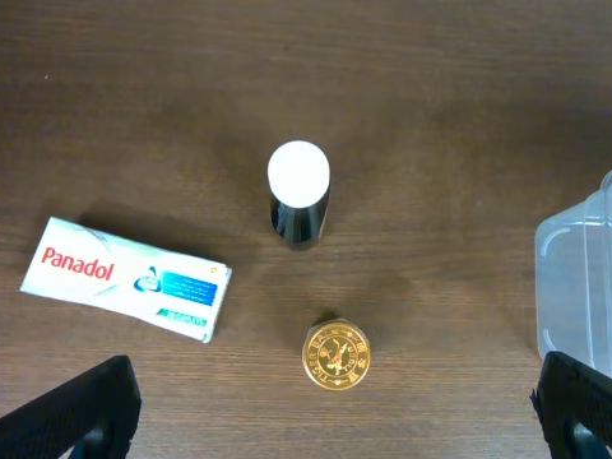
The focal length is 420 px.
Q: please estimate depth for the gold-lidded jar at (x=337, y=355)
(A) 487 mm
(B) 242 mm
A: (B)
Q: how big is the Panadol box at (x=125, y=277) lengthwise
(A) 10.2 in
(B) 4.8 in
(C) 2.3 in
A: (B)
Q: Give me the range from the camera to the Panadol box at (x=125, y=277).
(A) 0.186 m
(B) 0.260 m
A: (B)
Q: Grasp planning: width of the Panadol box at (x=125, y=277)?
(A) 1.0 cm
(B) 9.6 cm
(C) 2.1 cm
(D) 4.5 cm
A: (D)
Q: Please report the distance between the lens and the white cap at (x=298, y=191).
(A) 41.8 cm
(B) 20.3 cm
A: (B)
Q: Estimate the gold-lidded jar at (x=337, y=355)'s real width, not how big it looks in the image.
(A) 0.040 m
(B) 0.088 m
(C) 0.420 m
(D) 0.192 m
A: (A)
